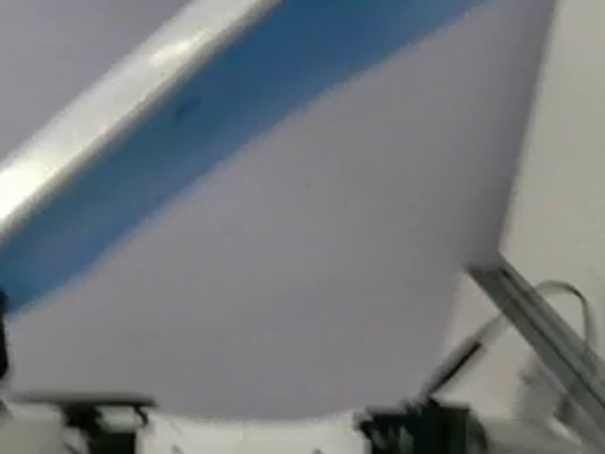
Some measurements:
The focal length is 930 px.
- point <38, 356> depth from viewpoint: 94.0 centimeters
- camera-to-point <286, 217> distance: 92.6 centimeters
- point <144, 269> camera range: 92.2 centimeters
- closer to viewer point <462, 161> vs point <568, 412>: Point <568, 412>
